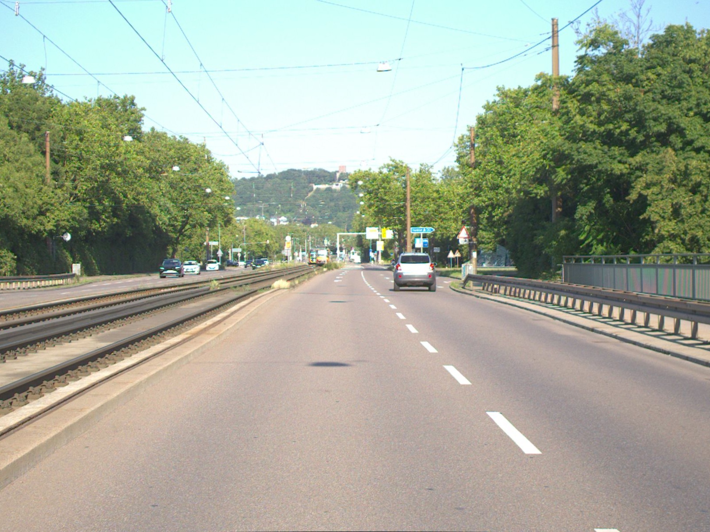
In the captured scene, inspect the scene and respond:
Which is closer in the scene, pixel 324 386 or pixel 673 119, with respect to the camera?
pixel 324 386

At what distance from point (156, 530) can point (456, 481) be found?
2.46 m

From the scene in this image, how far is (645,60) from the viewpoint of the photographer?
196ft

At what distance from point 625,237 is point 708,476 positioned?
191 ft

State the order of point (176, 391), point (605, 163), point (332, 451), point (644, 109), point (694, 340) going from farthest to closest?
point (605, 163) → point (644, 109) → point (694, 340) → point (176, 391) → point (332, 451)

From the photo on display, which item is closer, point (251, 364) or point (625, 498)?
point (625, 498)

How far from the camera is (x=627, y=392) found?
1655 centimetres

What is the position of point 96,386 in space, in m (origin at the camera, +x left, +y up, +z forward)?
(2.52, -1.17, 14.80)

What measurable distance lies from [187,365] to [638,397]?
236 inches

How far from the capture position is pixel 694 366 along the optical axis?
67.2ft

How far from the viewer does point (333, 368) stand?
62.9ft

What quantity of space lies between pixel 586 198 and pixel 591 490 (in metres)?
65.8

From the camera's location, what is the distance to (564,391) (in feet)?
54.1

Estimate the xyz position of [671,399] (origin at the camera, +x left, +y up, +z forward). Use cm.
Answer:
(-327, -137, 1575)

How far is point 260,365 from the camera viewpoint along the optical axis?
1963 cm

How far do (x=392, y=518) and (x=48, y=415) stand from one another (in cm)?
464

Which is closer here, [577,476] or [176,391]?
[577,476]

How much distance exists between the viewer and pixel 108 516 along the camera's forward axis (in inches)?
339

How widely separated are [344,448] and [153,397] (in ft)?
14.0

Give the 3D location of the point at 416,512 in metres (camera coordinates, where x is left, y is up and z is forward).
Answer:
(-0.36, -1.43, 8.88)

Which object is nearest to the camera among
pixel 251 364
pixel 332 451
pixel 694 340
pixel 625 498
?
pixel 625 498

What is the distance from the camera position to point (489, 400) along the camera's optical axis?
1531 cm

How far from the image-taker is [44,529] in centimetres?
833
